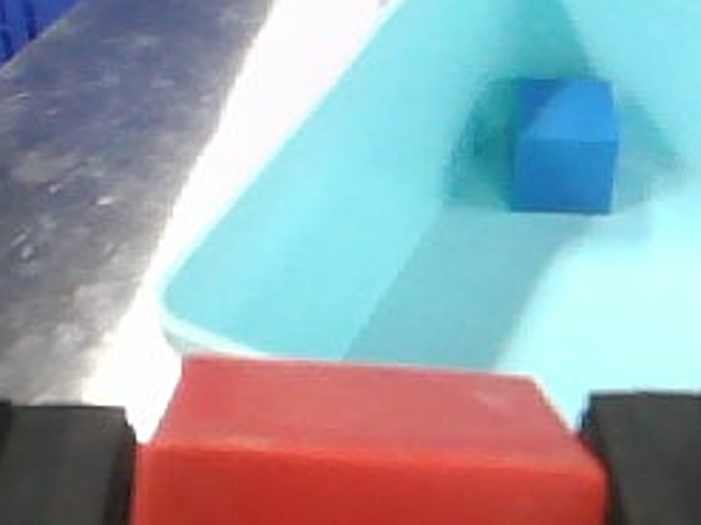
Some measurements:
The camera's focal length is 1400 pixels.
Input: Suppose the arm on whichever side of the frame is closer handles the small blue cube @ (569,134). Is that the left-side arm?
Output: No
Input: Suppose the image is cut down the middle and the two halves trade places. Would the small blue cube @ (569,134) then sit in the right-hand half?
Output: No
